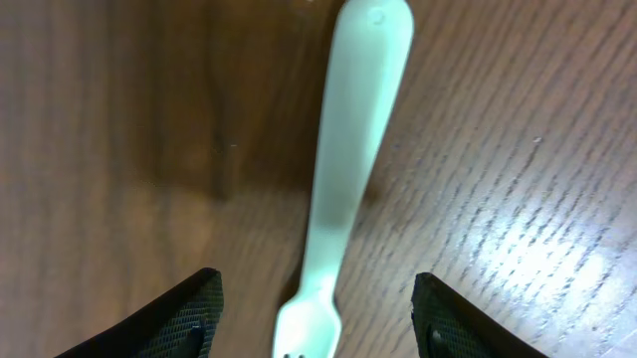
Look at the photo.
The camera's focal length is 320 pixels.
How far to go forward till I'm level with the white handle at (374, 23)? about 1.2 in
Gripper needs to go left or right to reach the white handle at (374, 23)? right
